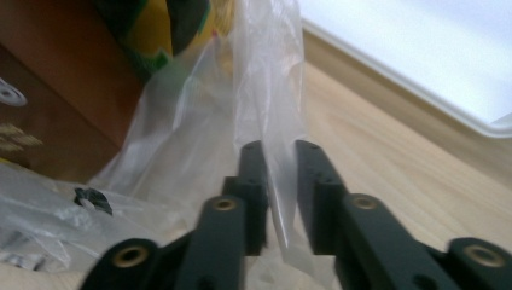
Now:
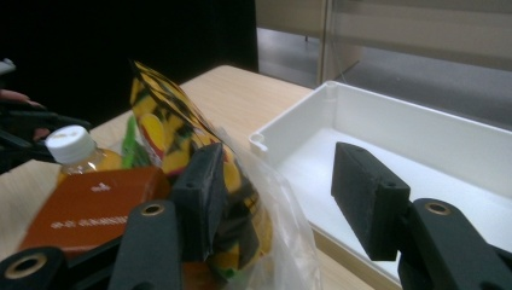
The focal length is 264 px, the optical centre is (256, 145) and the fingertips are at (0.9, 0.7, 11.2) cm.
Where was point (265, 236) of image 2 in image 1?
[222, 5]
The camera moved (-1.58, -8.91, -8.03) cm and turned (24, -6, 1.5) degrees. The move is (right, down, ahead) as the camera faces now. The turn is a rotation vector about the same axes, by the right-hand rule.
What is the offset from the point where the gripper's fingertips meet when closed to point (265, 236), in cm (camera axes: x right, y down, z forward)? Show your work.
Same point in image 1: (222, 5)
Lens distortion: small
Without the rotation = (222, 5) rotated by (-24, 6, -1.5) degrees = (251, 128)
Parallax in y = 128 − 236 = -108 px
Pixels from centre = 128 − 145 = -17 px
Depth = (focal length × move down − pixels from centre × move ahead) ÷ parallax = (264 × (-8.91) − (-17) × (-8.03)) ÷ (-108) = (-2352.24 − 136.51) ÷ (-108) = -2488.75 ÷ (-108) = 23.0 cm
Right of the camera = (x − centre x) × depth ÷ focal length = (265 − 256) × 23.0 ÷ 264 = 0.8 cm
Down from the camera = (y − centre y) × depth ÷ focal length = (236 − 145) × 23.0 ÷ 264 = 7.9 cm
From the fingertips = (right, down, depth) − fingertips = (0.8, 7.9, 23.0) − (0.9, 0.7, 11.2) = (-0.1, 7.2, 11.8) cm
Would closing now pinch that exact spot? no
